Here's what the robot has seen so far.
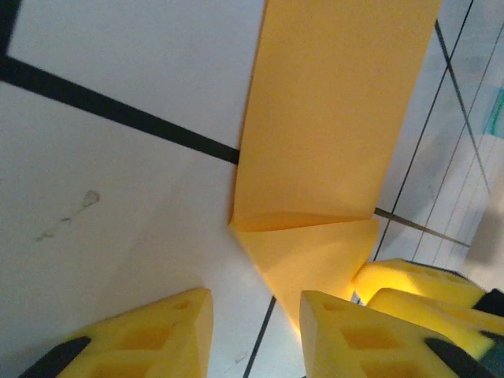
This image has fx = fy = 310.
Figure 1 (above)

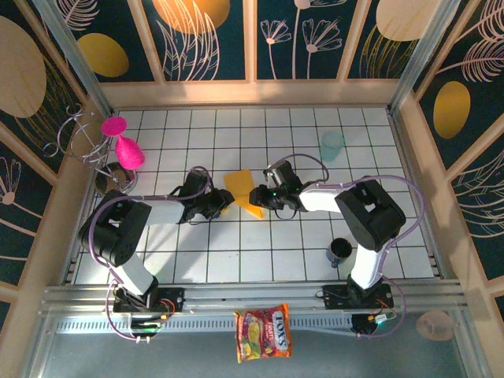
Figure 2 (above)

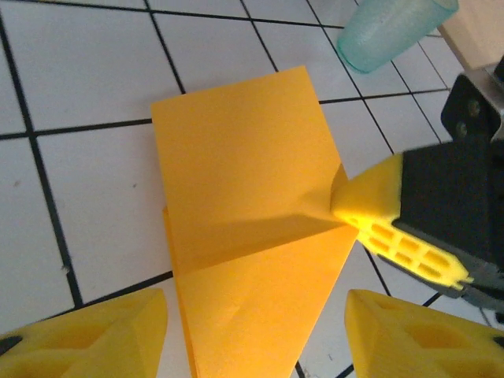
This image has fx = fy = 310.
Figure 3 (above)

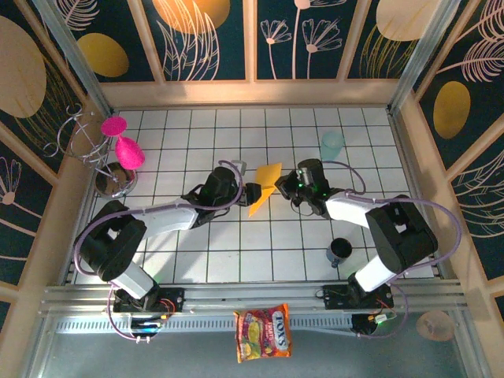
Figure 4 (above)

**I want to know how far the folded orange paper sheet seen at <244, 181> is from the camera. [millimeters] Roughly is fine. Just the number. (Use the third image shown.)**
163

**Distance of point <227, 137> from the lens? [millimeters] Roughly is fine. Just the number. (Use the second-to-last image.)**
173

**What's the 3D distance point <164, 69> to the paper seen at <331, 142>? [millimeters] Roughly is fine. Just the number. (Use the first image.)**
73

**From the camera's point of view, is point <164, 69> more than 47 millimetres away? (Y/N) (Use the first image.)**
Y

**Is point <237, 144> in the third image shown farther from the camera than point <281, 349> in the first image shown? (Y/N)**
Y

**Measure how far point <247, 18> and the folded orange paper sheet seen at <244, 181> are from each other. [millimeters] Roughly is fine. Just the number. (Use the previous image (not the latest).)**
212

